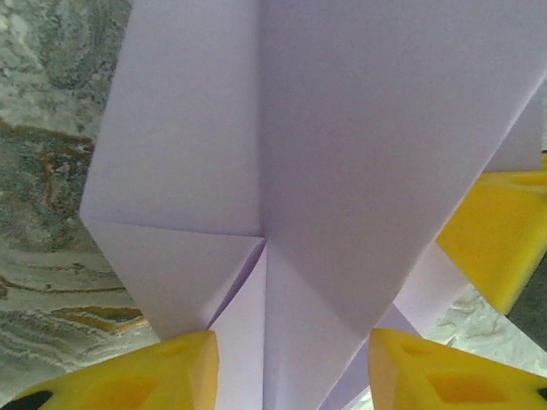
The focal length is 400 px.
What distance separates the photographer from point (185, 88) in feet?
0.273

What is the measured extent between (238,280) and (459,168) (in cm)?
5.7

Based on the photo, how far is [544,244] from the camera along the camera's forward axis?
0.092 metres

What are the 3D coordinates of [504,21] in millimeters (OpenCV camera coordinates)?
(44, -35, 74)

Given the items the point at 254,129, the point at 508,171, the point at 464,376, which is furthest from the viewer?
the point at 508,171

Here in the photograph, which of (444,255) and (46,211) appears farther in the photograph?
(444,255)

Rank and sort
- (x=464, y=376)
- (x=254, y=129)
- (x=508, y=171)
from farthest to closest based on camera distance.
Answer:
(x=508, y=171)
(x=254, y=129)
(x=464, y=376)

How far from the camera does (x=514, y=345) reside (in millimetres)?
256

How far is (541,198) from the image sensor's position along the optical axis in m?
0.091

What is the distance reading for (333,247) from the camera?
0.309 feet

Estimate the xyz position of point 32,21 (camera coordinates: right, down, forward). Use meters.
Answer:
(-0.043, -0.033, 0.071)

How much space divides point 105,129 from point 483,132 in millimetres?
78

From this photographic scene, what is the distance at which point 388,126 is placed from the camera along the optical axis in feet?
0.273

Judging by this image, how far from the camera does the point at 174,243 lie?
91 millimetres

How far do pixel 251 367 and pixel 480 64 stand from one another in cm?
9.4

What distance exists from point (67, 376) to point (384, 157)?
0.242 feet

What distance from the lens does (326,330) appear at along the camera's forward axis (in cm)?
10.4

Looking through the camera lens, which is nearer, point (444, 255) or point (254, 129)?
point (254, 129)

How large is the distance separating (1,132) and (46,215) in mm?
18

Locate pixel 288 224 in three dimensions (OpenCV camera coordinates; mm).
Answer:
(4, 5, 95)

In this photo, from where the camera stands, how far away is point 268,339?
109 mm

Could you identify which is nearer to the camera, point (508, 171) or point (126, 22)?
point (126, 22)
